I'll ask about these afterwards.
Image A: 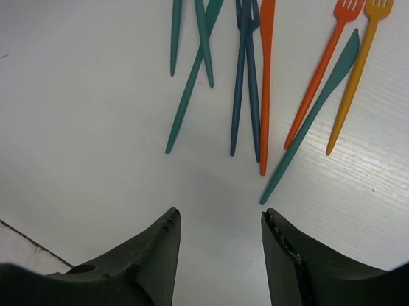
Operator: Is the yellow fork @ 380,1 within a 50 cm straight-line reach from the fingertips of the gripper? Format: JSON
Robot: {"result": true}
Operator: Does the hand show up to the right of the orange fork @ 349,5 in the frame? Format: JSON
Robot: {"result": false}
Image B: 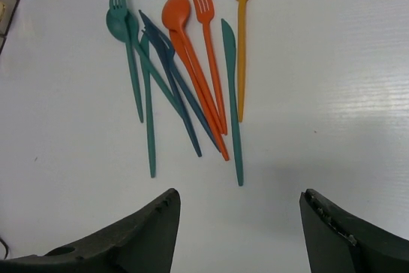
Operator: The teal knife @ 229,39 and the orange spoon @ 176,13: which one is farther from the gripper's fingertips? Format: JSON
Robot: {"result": "orange spoon"}
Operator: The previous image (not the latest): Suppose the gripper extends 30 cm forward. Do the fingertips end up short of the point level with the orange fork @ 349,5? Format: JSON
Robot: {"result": false}
